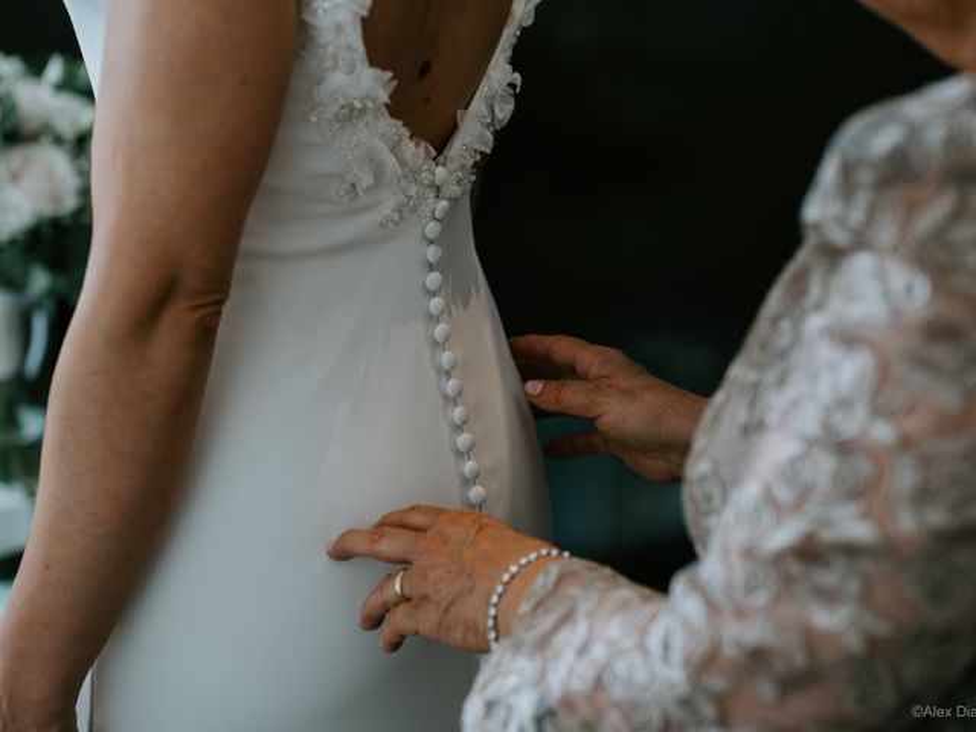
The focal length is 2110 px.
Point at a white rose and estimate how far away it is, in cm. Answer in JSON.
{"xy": [51, 110], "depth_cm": 160.9}
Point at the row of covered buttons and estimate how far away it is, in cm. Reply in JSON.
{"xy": [443, 343], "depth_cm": 128.3}
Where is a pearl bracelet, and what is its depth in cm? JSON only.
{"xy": [507, 583], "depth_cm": 114.3}
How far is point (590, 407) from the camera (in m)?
1.41
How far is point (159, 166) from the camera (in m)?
1.09
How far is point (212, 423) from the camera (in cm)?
122.1
